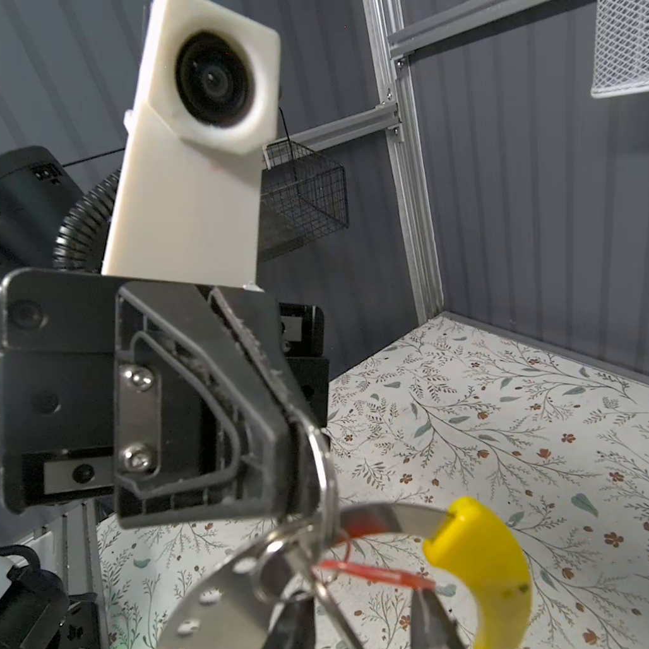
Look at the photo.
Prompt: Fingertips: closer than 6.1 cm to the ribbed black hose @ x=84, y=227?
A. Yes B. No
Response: B

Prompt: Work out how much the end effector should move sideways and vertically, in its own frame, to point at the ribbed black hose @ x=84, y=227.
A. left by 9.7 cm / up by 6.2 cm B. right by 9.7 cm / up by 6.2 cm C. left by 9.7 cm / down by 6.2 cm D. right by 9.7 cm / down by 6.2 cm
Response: A

